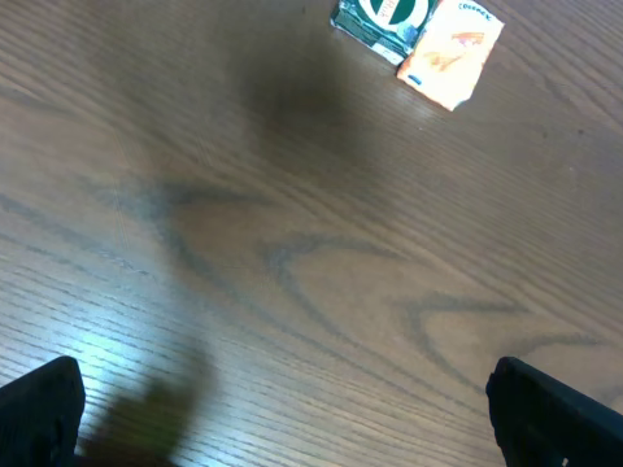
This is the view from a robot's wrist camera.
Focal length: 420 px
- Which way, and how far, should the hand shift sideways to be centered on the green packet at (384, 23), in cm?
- right by 7.2 cm
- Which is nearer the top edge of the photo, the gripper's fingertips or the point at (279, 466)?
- the gripper's fingertips
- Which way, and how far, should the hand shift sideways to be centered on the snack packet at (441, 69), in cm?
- right by 11.4 cm
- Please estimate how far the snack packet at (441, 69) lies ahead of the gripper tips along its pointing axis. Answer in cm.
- 24.8 cm
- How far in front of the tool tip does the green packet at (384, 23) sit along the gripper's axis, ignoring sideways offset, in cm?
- 25.6 cm
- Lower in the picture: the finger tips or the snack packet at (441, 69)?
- the finger tips
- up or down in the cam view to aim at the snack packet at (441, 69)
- up
